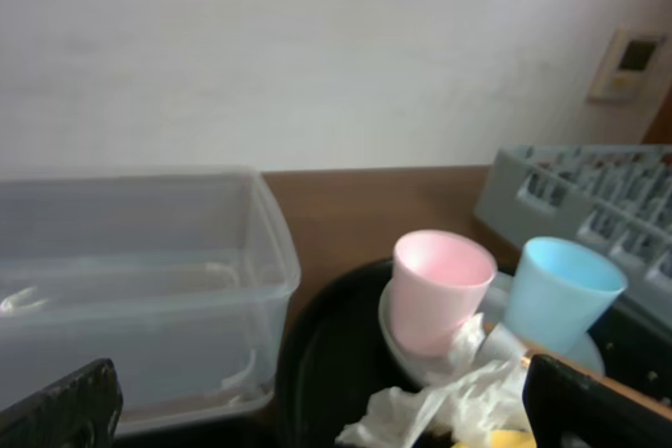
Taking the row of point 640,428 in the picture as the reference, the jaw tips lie above it.
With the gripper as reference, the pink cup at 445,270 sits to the right.
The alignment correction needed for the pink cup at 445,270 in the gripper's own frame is 10.3 cm right and 11.3 cm down.
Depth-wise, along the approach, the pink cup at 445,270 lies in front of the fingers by 23.5 cm.
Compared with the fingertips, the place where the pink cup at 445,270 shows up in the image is higher.
